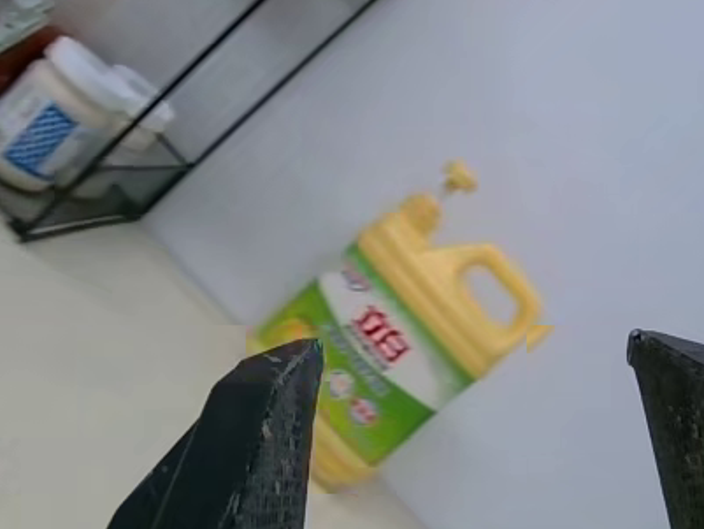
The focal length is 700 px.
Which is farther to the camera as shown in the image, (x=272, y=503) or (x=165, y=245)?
(x=165, y=245)

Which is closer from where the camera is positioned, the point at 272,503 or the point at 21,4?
the point at 272,503

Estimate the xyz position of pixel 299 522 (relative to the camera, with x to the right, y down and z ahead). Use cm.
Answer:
(-0.7, 3.3, 8.7)

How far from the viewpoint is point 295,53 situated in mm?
606

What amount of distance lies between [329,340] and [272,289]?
13.5 centimetres

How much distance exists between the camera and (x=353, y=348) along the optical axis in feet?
1.688

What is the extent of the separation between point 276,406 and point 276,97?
1.843 feet

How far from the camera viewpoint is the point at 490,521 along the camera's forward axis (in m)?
0.639

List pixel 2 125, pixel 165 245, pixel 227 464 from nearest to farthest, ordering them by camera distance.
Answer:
pixel 227 464
pixel 2 125
pixel 165 245

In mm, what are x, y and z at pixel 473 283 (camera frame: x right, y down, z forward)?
(97, 16, 549)

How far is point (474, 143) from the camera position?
59.8cm

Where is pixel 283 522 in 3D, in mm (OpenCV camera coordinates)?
(-8, 30, 78)

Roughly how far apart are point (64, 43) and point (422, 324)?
0.309 metres

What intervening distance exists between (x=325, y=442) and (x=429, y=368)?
0.098 metres

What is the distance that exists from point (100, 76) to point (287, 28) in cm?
18.3

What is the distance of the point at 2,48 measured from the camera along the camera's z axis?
1.587ft

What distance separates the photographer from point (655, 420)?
0.094 metres

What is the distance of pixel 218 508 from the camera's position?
6.4 centimetres

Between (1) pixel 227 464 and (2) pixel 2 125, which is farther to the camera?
(2) pixel 2 125

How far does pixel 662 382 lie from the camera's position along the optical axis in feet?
0.297

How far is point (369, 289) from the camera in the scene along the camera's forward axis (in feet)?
1.689

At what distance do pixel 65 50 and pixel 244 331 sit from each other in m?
0.281

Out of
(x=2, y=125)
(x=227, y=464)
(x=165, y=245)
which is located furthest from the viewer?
(x=165, y=245)
